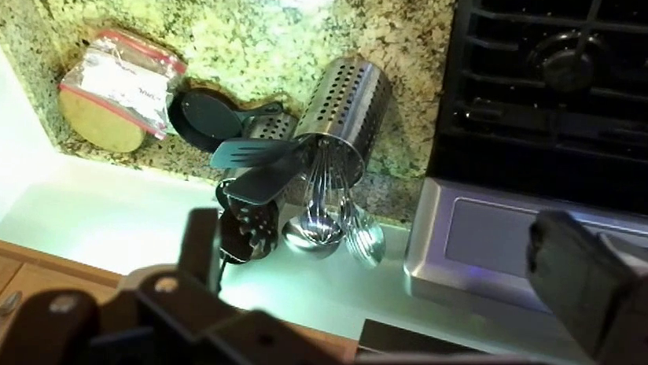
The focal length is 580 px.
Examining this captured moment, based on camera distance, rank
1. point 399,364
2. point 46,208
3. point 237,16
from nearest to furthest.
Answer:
1. point 399,364
2. point 237,16
3. point 46,208

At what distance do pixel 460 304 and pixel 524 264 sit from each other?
0.102 meters

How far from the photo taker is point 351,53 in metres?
0.928

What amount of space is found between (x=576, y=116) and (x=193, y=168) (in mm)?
691

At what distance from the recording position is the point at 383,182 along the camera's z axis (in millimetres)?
1111

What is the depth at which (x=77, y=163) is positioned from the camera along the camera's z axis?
3.960 feet

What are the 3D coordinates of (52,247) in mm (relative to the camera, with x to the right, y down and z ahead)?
(-517, 124, 1056)

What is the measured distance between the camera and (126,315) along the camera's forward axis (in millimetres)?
111

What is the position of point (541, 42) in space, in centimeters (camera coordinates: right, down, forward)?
(29.3, -19.1, 81.8)

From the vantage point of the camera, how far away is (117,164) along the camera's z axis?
118.9 cm

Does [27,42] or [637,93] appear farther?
[27,42]

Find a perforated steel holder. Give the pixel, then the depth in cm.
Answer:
(349, 101), 86.2 cm

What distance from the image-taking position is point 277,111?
3.447ft

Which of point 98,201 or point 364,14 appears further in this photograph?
point 98,201

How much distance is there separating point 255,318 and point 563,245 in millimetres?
88

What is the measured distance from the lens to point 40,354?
0.090 meters

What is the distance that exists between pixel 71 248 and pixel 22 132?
277 millimetres

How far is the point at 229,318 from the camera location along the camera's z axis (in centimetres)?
9.8
